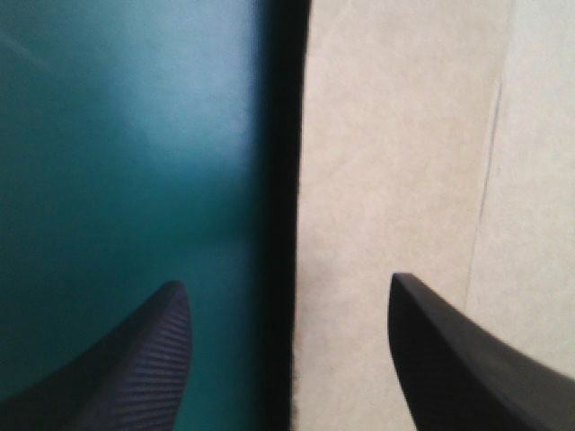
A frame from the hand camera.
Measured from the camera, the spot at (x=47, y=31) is 12.6 cm away.
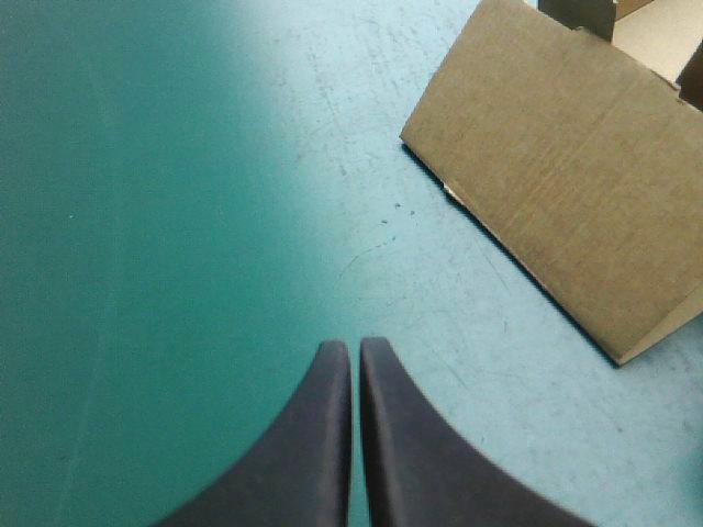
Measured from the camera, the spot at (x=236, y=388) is 26.8 cm away.
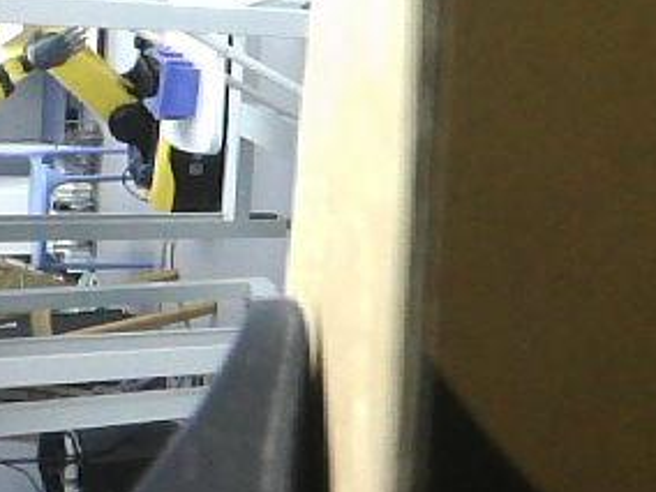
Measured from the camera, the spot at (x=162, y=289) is 307.3 cm away.
